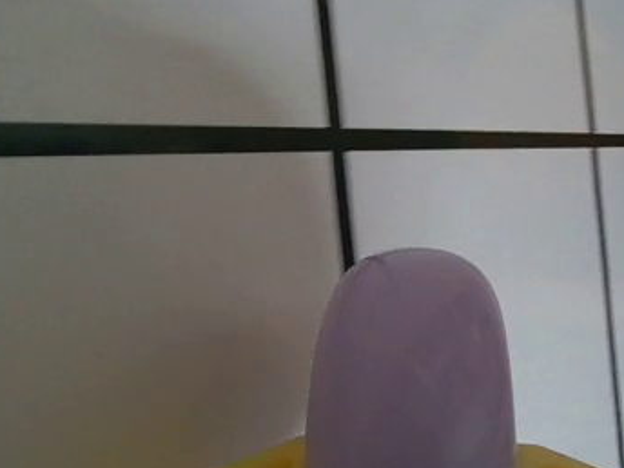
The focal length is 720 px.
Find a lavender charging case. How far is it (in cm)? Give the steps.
Pixel: (409, 414)
Edge pixels: (307, 448), (516, 448)
Span in the image = 516 - 307 = 209 px
Real span ≈ 1.9 cm
Depth = focal length × real span / span in the image = 720 × 1.9 / 209 = 6.5 cm
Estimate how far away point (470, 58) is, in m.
0.155
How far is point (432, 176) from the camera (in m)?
0.143
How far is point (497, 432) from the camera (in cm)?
6.6
